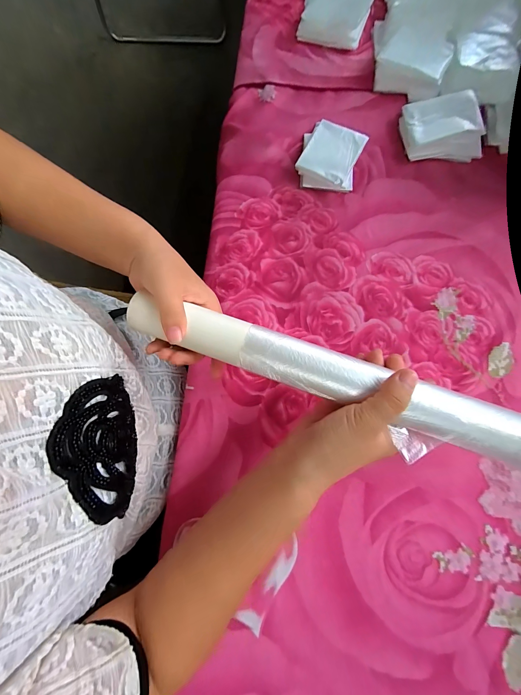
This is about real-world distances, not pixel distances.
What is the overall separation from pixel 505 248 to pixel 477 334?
11.6 centimetres

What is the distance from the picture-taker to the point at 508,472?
0.293 meters

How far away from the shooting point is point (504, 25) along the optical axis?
34.9 centimetres

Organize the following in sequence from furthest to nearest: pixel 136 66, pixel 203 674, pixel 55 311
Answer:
1. pixel 136 66
2. pixel 203 674
3. pixel 55 311

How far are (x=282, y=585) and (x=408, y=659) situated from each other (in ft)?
0.441

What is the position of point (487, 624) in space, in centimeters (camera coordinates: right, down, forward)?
(22.3, 27.2, 26.9)

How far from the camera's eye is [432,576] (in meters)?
0.277

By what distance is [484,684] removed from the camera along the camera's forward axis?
0.259 m

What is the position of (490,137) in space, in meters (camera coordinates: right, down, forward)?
(0.294, -0.268, 0.349)

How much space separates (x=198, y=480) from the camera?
29.4 cm

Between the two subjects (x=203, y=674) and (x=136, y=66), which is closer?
(x=203, y=674)

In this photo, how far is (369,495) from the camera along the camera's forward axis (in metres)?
0.293

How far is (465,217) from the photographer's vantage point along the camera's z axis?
34.3 centimetres

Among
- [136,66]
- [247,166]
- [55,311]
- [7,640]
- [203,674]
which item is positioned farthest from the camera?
[136,66]

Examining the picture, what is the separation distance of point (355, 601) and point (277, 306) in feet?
1.041

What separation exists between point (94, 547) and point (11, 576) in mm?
46

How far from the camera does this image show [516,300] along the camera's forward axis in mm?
322

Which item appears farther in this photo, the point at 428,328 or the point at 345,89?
the point at 345,89

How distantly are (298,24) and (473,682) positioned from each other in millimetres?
801

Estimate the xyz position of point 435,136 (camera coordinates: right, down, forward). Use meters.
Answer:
(0.214, -0.258, 0.334)

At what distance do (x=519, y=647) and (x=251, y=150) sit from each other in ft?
2.044

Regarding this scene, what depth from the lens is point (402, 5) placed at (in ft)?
1.194

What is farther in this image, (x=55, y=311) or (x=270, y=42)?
(x=270, y=42)
